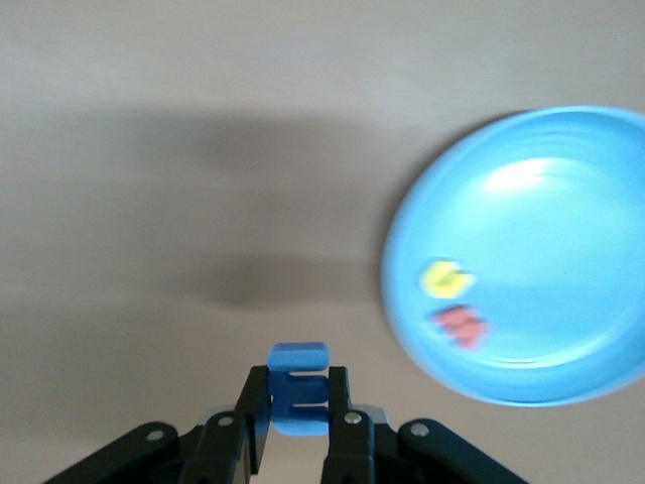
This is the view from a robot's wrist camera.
If this photo were rotated 90 degrees counterclockwise, would the blue letter at (297, 386) be above or below the yellow letter at (444, 280)?
Answer:
below
Relative to the yellow letter at (444, 280), is steering to the left a move toward or away from it?
Answer:
away from
Dragging both straight at the camera, does the yellow letter at (444, 280) reach it before the blue letter at (297, 386)?
Answer:
no
If a robot misplaced the red letter at (462, 325) onto the blue letter at (297, 386)'s location, which direction in the image fixes it, right or left?
Answer:
right
Moving the red letter at (462, 325) away from the photo's centre by pushing: which side is the pusher on, left or right?
Answer:
left
